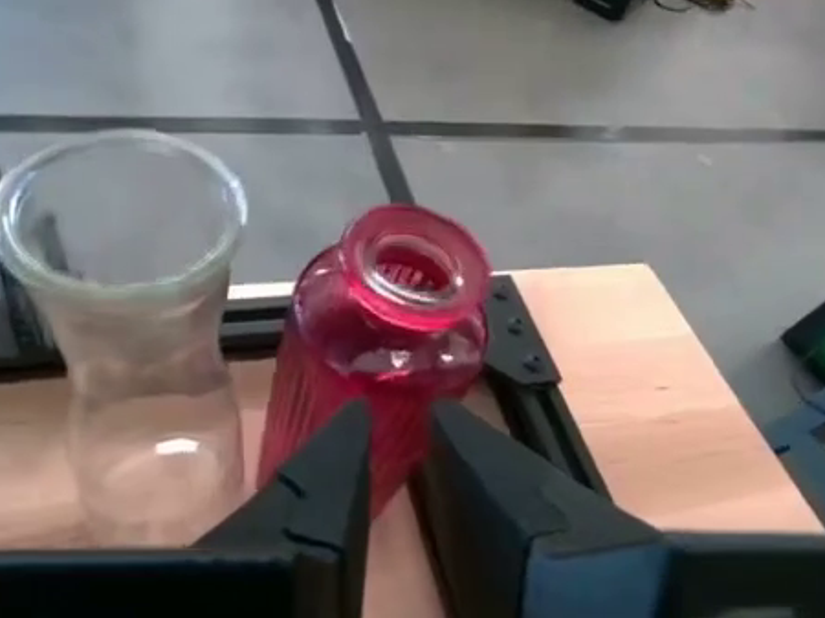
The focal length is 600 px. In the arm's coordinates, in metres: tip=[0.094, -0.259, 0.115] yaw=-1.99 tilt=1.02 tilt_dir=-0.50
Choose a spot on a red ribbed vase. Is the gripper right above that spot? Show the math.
Red ribbed vase: at (376, 340)
Spot straight below the gripper: (321, 595)
Gap right in the picture ≈ -0.001 m
Gap up in the picture ≈ 0.027 m
Picture right, in the arm's axes = (cos(yaw), sin(yaw)) = (cos(-1.99), sin(-1.99)) = (-0.407, -0.913)
Picture up, in the arm's axes = (-sin(yaw), cos(yaw)) = (0.913, -0.407)
Move = gap right × picture right + gap up × picture up = -0.001 × (-0.407, -0.913) + 0.027 × (0.913, -0.407) = (0.025, -0.010) m
Target = tip + move = (0.094, -0.259) + (0.025, -0.010) = (0.119, -0.269) m
Length of the move = √(0.025² + (-0.010)²) = 0.027 m
Lined up (within 0.02 m)? 0.027 ≥ 0.02, so no
